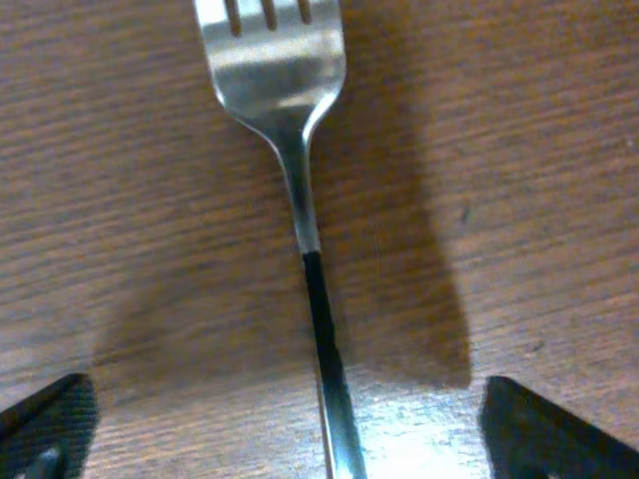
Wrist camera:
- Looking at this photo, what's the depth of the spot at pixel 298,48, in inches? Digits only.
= 3.1
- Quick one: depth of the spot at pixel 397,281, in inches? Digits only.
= 4.0
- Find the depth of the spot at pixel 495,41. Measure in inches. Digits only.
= 3.9
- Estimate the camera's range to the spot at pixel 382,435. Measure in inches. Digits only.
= 4.2
